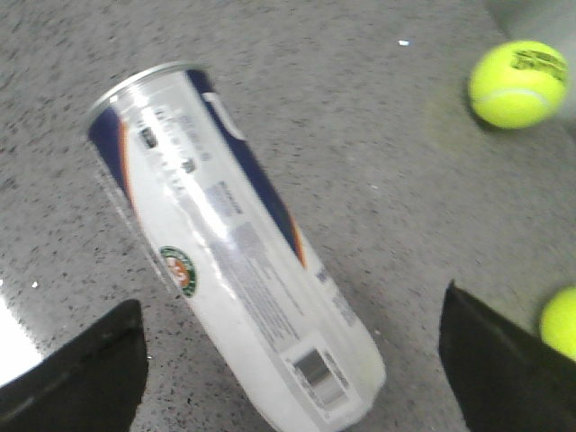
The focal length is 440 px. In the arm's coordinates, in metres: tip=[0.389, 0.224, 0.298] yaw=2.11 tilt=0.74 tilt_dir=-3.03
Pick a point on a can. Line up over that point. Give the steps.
Can: at (186, 222)
Where the gripper would land: (195, 339)
Offset right in the image ≈ -0.019 m
Offset up in the image ≈ 0.051 m
Image right, in the arm's axes = (cos(yaw), sin(yaw)) = (cos(2.11), sin(2.11)) = (-0.513, 0.858)
Image up, in the arm's axes = (-sin(yaw), cos(yaw)) = (-0.858, -0.513)
Move = offset right × image right + offset up × image up = -0.019 × (-0.513, 0.858) + 0.051 × (-0.858, -0.513) = (-0.034, -0.042) m
Target = tip + move = (0.389, 0.224) + (-0.034, -0.042) = (0.355, 0.182) m
Length of the move = √((-0.034)² + (-0.042)²) = 0.054 m
Lined up already (within 0.02 m)? 0.054 ≥ 0.02, so no
